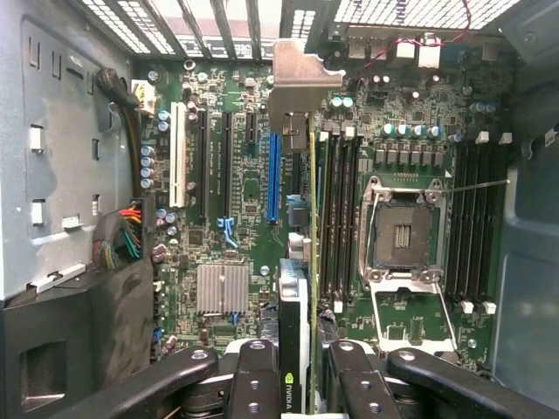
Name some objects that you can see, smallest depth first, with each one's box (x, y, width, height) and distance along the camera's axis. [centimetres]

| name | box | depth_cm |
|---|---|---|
| black cable bundle | [94, 68, 47, 128] | 22.8 |
| white pci slot | [169, 102, 17, 106] | 28.7 |
| black ram slot | [245, 113, 13, 31] | 28.9 |
| black ram slot | [197, 111, 13, 109] | 28.9 |
| blue pcie slot | [267, 134, 15, 89] | 29.2 |
| black ram slot | [220, 113, 13, 104] | 29.3 |
| green computer motherboard | [136, 48, 378, 321] | 29.5 |
| black ram slot | [343, 138, 18, 163] | 29.6 |
| black ram slot | [291, 152, 10, 43] | 29.8 |
| black ram slot | [327, 141, 16, 152] | 29.8 |
| black ram slot | [335, 141, 17, 157] | 29.9 |
| black ram slot | [445, 144, 22, 153] | 29.9 |
| silver heatsink | [197, 265, 53, 49] | 30.3 |
| cpu socket | [371, 203, 65, 68] | 30.5 |
| black ram slot | [320, 138, 17, 160] | 30.5 |
| black ram slot | [467, 144, 25, 156] | 30.7 |

